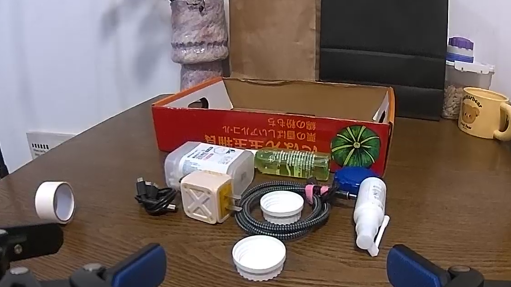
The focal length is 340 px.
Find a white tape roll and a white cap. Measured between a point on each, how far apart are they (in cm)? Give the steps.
White tape roll: pixel (54, 196), depth ≈ 29.3 cm
White cap: pixel (258, 256), depth ≈ 25.3 cm
Offset across the image ≈ 21.7 cm
Depth offset = 29.3 - 25.3 = 4.0 cm
Total distance = sqrt(offset across the image^2 + depth offset^2) = sqrt(21.7^2 + 4.0^2) = 22.1 cm
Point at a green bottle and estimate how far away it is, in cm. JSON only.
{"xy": [273, 161], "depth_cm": 39.9}
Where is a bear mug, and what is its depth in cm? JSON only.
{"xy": [483, 114], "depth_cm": 52.8}
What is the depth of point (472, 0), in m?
0.610
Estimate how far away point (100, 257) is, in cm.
26.7
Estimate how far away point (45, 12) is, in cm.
89.0
